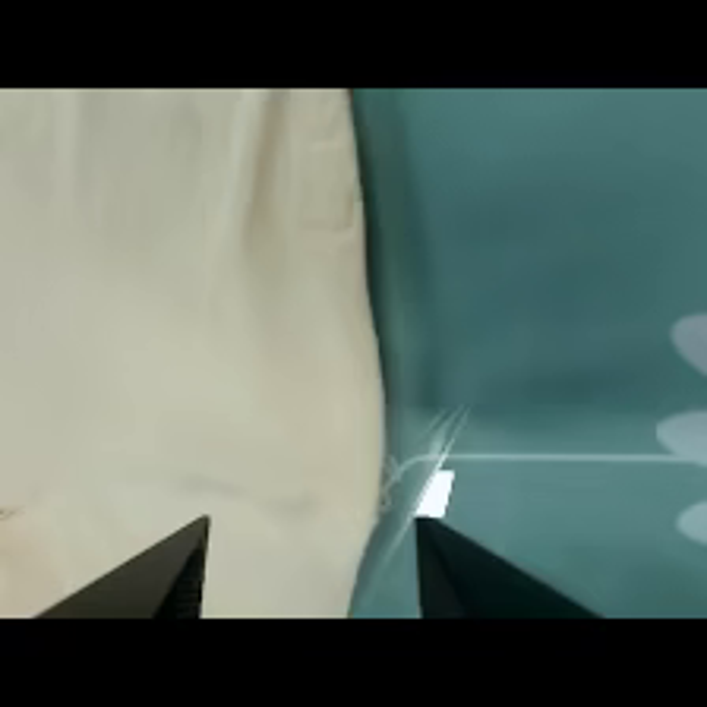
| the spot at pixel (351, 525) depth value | 8.6 in |
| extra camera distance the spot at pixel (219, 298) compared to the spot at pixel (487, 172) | 2.4 in |
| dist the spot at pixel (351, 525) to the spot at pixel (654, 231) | 4.8 in |
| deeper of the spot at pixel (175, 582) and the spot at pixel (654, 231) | the spot at pixel (175, 582) |
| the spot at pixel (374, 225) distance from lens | 6.5 in |
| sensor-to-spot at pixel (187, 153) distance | 7.3 in |
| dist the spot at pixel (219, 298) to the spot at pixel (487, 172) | 3.5 in |
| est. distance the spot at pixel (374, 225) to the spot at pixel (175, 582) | 3.6 in |
